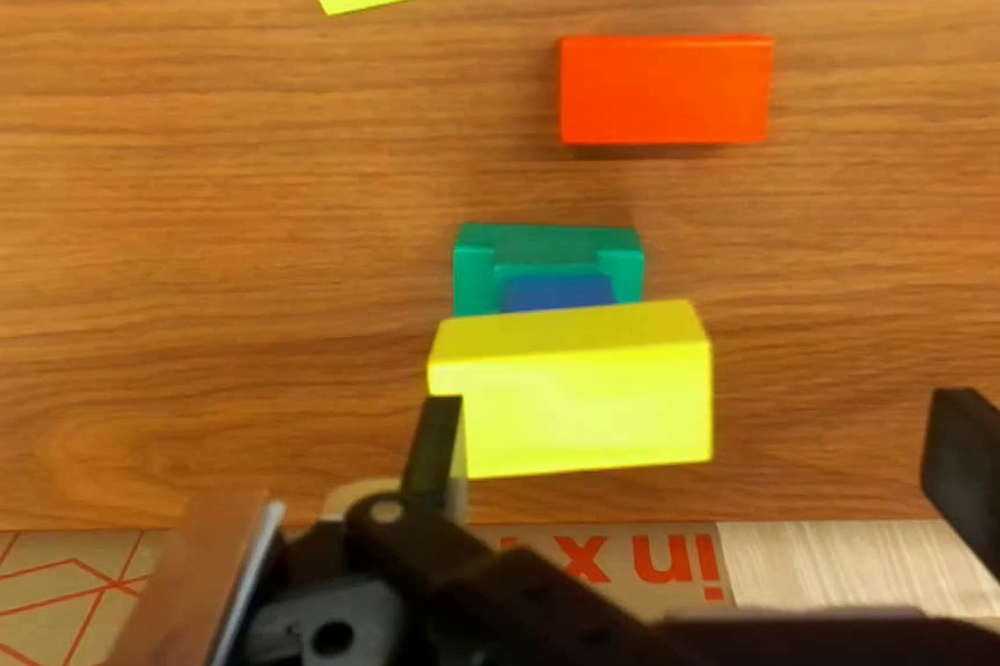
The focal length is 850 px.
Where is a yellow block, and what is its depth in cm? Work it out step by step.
Pixel: (585, 399)
Edges: (564, 309), (577, 472)
Apparent span = √((577 − 564)² + (472 − 309)²) = 164 px
True span ≈ 3.7 cm
Depth = focal length × true span ÷ apparent span = 850 × 3.7 ÷ 164 = 19.2 cm
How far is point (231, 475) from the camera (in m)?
0.32
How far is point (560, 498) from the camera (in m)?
0.33
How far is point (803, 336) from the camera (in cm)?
30.5
